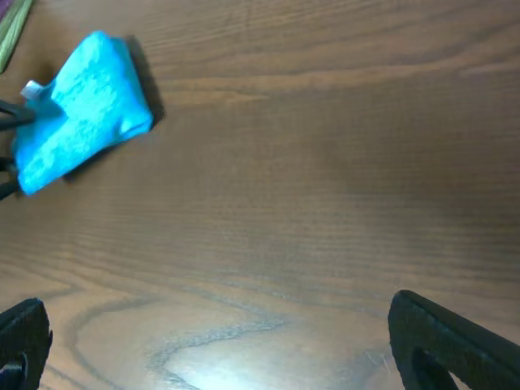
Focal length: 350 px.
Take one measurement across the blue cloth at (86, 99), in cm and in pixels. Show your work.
Actual span ~ 15.1 cm
Endpoints: (15, 138), (135, 73)
Apparent span = sqrt((135 - 15)**2 + (138 - 73)**2) = 136 px
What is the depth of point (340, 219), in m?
0.249
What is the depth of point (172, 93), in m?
0.354
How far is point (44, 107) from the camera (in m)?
0.376
